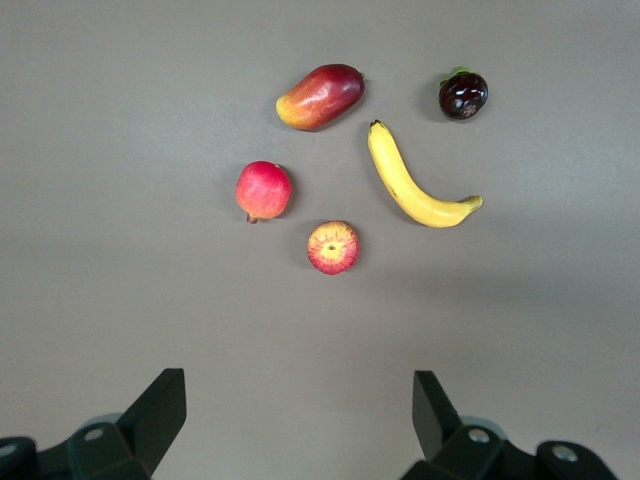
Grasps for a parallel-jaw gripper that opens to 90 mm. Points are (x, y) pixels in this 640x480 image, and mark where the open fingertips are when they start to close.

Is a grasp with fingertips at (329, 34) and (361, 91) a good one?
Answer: No

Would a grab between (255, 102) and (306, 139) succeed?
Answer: No

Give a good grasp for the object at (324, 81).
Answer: [[305, 69], [337, 126]]

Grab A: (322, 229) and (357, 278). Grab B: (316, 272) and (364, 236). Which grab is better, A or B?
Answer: B

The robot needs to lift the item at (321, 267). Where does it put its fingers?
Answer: [[303, 237], [364, 255]]

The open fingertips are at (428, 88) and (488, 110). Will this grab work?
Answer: Yes

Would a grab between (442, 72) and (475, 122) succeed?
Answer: Yes

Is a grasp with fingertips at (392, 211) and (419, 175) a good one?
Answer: Yes

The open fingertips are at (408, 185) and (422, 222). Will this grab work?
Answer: No

